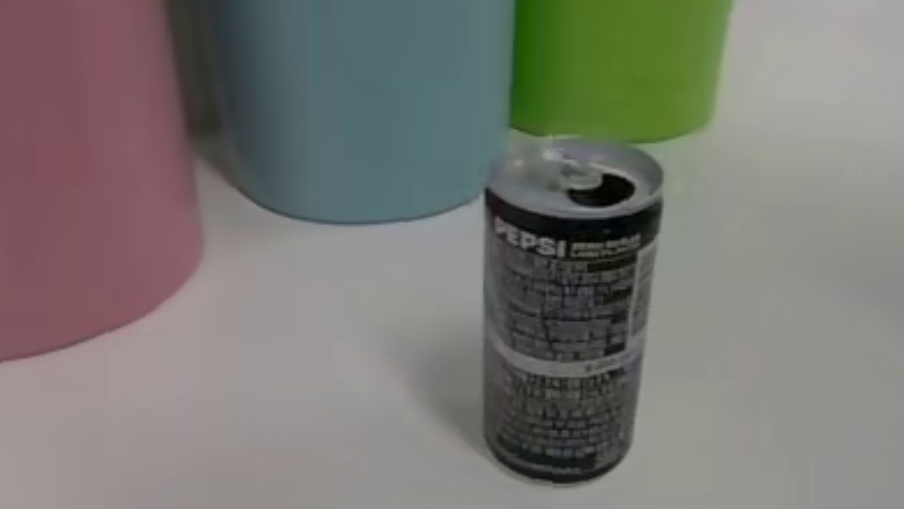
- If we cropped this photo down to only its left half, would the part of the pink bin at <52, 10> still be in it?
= yes
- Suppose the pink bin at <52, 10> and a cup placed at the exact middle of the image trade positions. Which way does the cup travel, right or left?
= left
